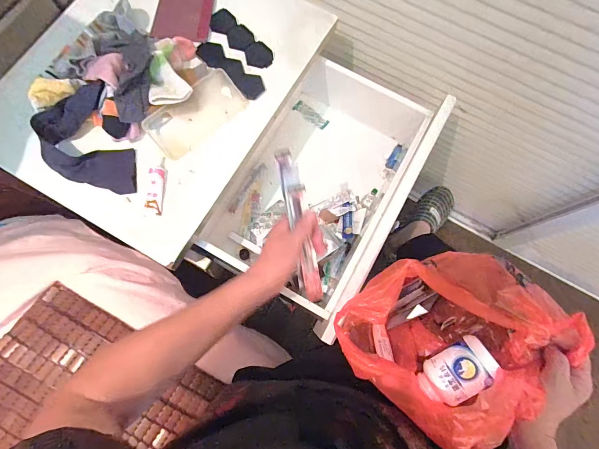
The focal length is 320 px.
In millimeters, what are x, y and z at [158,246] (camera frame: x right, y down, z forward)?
(-218, 34, 502)

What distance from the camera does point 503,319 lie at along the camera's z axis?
0.381 m

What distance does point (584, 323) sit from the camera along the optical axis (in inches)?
15.68

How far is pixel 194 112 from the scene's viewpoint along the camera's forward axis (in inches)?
21.93

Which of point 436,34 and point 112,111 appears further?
point 436,34

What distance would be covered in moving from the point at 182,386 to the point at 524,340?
50.6 cm

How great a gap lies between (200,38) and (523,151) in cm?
75.4

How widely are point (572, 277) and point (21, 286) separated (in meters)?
1.493

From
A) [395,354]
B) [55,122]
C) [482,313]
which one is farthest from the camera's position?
[55,122]

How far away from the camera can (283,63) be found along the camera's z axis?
1.919 ft

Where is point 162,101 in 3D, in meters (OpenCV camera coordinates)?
(-0.216, -0.194, 0.512)

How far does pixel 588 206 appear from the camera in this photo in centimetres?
79.0

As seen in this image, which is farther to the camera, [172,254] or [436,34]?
[436,34]

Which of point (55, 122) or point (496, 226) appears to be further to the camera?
point (496, 226)

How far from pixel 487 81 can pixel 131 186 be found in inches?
27.61

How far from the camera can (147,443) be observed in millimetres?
506

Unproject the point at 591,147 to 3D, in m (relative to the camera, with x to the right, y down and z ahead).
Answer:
(0.597, -0.157, 0.661)

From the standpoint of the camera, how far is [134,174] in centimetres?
53.4

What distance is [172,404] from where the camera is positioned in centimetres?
52.8

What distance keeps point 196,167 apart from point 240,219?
0.612 feet

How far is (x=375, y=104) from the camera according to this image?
81.3cm

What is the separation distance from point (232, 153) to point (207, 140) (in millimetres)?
49

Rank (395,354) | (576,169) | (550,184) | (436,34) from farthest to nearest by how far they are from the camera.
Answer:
(550,184)
(576,169)
(436,34)
(395,354)
